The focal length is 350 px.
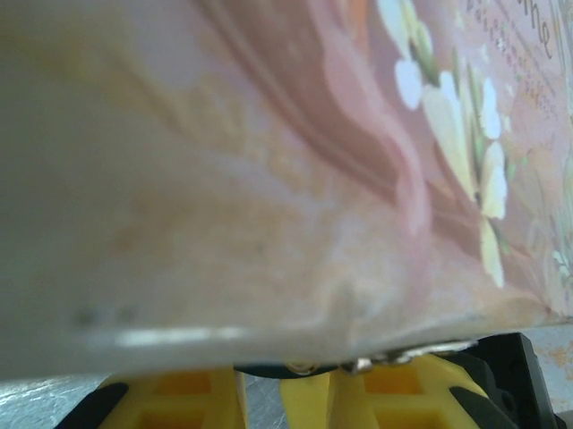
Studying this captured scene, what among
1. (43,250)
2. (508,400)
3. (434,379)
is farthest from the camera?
(508,400)

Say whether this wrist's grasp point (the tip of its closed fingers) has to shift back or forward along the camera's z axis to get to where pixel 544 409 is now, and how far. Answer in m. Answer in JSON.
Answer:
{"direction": "forward", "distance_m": 0.033}

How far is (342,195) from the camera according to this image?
6.3cm

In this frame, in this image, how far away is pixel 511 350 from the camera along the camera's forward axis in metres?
0.143

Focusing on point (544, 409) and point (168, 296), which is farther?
point (544, 409)

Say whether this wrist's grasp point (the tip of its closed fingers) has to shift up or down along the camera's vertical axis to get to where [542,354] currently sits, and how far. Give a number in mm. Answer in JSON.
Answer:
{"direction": "down", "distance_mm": 172}

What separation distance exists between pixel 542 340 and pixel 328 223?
619mm

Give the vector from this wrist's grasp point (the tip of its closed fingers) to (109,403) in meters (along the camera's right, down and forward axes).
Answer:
(-0.030, -0.004, -0.036)

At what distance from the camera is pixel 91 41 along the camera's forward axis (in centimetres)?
4.6

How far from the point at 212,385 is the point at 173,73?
54 millimetres

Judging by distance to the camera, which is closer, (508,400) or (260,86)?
(260,86)

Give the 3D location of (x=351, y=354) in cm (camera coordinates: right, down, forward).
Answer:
(1.2, 2.5, 6.2)

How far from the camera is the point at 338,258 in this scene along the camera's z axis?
61 mm

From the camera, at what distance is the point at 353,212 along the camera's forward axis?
2.49 inches

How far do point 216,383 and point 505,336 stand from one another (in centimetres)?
13.7

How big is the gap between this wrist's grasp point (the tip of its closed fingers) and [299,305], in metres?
0.042

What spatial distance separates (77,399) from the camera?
12.9cm

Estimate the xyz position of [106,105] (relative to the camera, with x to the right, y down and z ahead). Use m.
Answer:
(-0.023, -0.014, 0.046)

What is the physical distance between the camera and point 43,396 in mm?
121

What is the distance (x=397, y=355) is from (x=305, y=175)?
0.042m

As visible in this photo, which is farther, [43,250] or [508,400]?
[508,400]

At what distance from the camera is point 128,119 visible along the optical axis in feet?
0.154

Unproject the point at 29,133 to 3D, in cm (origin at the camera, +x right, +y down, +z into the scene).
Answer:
(-3.0, -1.0, 4.2)

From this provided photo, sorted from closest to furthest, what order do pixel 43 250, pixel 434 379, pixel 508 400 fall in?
pixel 43 250, pixel 434 379, pixel 508 400

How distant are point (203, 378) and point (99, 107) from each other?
5.1 centimetres

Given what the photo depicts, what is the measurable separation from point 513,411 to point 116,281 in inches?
5.65

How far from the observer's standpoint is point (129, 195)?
4.7cm
